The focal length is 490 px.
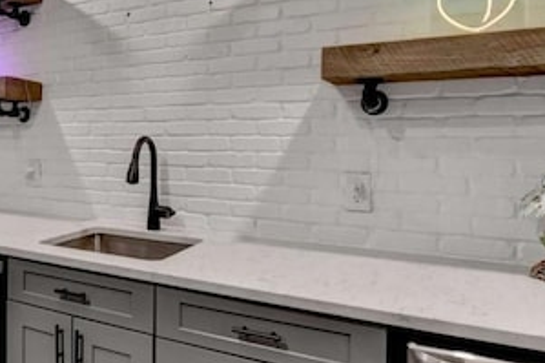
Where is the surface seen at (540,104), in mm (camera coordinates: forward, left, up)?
(1788, -816, 255)

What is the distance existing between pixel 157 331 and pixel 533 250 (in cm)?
122

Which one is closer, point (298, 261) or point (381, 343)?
point (381, 343)

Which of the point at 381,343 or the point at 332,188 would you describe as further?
the point at 332,188

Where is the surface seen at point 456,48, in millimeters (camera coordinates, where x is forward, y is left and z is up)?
(1611, -526, 406)

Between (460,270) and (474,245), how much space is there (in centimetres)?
17

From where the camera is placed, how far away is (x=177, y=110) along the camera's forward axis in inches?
85.5

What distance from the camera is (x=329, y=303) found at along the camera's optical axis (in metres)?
1.33

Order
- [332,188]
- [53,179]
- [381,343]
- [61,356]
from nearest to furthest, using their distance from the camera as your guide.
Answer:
[381,343], [61,356], [332,188], [53,179]

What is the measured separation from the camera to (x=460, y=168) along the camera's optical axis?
187 cm

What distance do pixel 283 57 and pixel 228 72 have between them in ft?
0.79

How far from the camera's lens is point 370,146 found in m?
1.94

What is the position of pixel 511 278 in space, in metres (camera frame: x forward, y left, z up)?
(1.67, -0.67, -0.27)

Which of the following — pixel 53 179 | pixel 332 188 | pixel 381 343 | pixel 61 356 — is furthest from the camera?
pixel 53 179

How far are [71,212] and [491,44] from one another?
1928 millimetres

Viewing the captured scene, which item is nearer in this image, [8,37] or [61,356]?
[61,356]

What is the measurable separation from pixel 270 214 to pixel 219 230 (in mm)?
243

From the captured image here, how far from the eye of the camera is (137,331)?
1561 mm

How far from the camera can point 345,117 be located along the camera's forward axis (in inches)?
77.1

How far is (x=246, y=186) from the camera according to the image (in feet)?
6.88

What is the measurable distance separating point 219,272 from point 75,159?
4.10 ft

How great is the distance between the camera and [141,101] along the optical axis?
7.31 feet

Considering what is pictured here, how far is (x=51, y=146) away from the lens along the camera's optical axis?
243 cm
